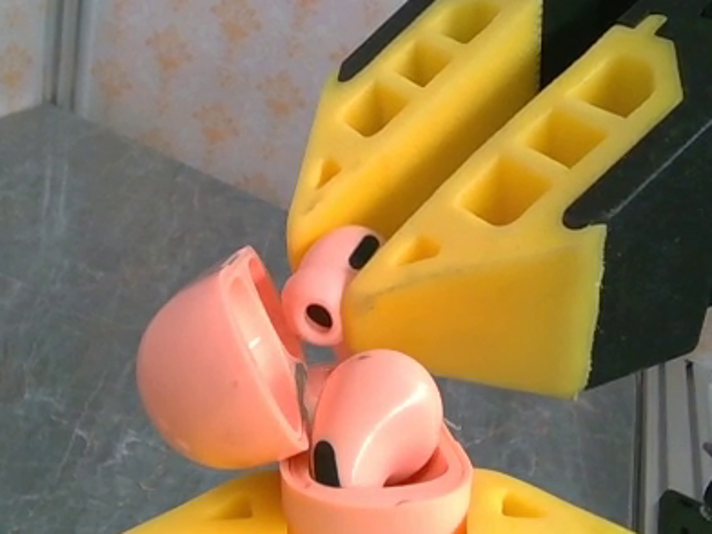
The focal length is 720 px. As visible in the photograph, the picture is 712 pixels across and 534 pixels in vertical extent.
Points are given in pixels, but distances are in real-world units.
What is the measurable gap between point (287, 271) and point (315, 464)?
59.7 cm

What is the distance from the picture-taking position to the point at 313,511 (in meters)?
0.070

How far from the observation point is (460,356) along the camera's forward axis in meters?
0.109

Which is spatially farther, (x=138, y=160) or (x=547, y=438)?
(x=138, y=160)

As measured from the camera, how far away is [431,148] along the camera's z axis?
123 millimetres

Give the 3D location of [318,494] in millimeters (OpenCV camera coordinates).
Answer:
(-4, 22, 70)

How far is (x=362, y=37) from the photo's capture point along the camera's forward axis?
0.710 metres

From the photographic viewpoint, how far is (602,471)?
562 mm

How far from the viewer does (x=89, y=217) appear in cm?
65.2

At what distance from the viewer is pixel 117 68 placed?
2.715ft

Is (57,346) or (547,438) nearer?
(57,346)

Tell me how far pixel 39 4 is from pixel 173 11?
0.150 meters

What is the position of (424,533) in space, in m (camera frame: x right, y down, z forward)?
(0.007, 0.026, 0.070)

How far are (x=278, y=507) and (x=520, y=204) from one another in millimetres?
56

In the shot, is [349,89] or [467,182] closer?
[467,182]

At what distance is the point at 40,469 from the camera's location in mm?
428

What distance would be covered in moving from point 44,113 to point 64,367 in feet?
1.328

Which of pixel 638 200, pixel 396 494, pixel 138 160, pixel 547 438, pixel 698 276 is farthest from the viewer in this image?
pixel 138 160

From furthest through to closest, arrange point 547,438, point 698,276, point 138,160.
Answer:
point 138,160
point 547,438
point 698,276

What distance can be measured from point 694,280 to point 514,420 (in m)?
0.490

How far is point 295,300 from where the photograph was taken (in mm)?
107

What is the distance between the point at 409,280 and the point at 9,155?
0.704 metres

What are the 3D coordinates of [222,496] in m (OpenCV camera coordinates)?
(-0.015, 0.025, 0.080)
